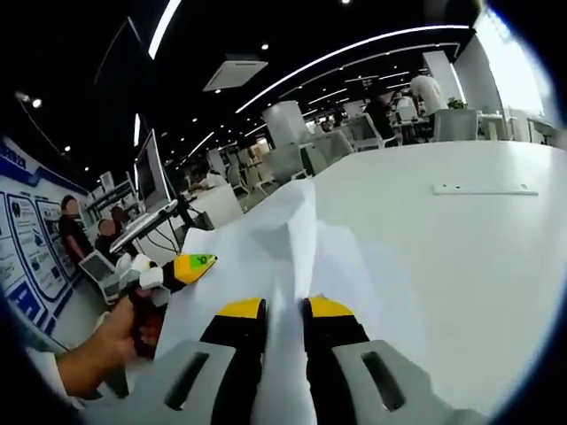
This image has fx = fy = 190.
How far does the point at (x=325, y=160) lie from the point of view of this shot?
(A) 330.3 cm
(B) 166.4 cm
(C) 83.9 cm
A
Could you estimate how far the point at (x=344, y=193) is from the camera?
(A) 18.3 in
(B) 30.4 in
A
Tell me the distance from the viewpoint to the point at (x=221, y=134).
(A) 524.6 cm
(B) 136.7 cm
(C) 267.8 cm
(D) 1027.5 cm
A
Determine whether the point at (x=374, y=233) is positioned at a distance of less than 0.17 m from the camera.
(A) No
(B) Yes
A
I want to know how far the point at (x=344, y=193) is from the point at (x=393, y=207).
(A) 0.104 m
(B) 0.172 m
B
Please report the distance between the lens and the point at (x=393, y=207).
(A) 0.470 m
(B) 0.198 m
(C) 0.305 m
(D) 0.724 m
C
